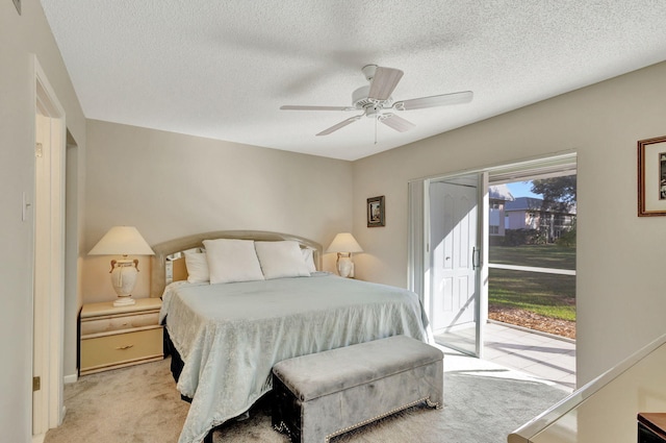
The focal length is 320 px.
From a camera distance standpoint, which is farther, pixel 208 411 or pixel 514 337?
pixel 514 337

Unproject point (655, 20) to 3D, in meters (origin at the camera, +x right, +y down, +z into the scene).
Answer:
(1.75, -1.09, 1.75)

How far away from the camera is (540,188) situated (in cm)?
463

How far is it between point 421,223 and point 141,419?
3.36 m

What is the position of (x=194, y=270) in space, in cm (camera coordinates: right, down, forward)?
(-152, 54, 352)

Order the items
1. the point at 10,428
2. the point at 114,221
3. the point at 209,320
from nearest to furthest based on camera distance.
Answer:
the point at 10,428
the point at 209,320
the point at 114,221

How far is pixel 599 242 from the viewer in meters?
2.48

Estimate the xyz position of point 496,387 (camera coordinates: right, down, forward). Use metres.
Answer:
(1.42, 1.43, 2.78)

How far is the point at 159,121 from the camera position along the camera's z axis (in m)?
3.43

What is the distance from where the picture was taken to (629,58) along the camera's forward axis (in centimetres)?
215

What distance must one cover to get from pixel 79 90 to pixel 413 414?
12.1 feet

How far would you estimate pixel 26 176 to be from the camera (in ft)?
4.60

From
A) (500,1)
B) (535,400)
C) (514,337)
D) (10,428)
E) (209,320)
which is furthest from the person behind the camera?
(514,337)

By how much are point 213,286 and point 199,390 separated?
1.47m

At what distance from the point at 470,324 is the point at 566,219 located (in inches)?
75.6

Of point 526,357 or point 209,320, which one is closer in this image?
point 209,320

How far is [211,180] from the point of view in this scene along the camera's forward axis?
408 cm

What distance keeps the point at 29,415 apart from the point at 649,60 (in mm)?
4117

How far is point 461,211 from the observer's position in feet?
13.0

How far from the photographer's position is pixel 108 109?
10.2 feet

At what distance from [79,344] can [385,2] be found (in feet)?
11.8

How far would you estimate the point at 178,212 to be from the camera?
3.86 metres

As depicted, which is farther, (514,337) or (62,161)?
(514,337)
